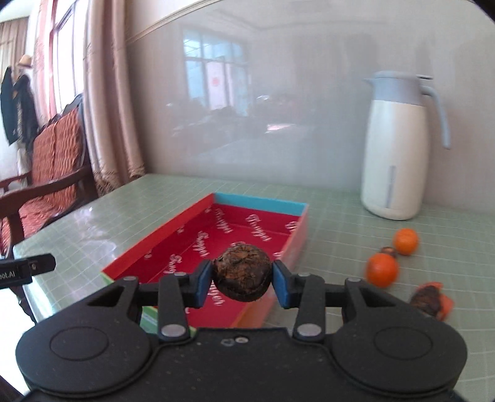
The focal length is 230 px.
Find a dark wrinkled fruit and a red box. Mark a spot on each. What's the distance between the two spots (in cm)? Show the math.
Dark wrinkled fruit: at (241, 272), depth ≈ 11.0 cm
Red box: at (186, 238), depth ≈ 34.7 cm
Offset in the image plane ≈ 8.6 cm
Depth offset = 34.7 − 11.0 = 23.7 cm
Straight-line distance = √(offset in the image plane² + depth offset²) = √(8.6² + 23.7²) = 25.2 cm
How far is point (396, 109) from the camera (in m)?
0.290
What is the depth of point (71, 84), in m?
1.127
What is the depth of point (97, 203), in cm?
56.0
